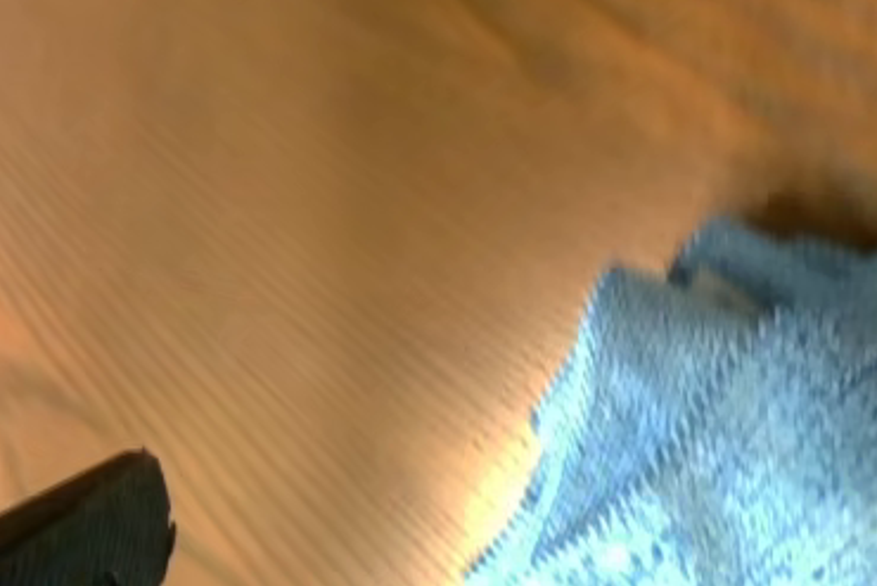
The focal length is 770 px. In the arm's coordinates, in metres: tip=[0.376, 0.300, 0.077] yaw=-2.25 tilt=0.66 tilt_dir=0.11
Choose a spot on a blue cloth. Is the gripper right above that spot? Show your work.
Blue cloth: pixel (781, 378)
Going straight down, the gripper lands at: (656, 443)
Offset right in the image ~ 0.021 m
Offset up in the image ~ 0.013 m
Image right, in the arm's axes = (cos(yaw), sin(yaw)) = (cos(-2.25), sin(-2.25)) = (-0.628, -0.778)
Image up, in the arm's axes = (-sin(yaw), cos(yaw)) = (0.778, -0.628)
Move = offset right * image right + offset up * image up = 0.021 * (-0.628, -0.778) + 0.013 * (0.778, -0.628) = (-0.003, -0.025) m
New position = tip + move = (0.376, 0.300) + (-0.003, -0.025) = (0.373, 0.275) m
Distance to move = sqrt((-0.003)**2 + (-0.025)**2) = 0.025 m
Lined up (within 0.02 m)? 0.025 >= 0.02, so no
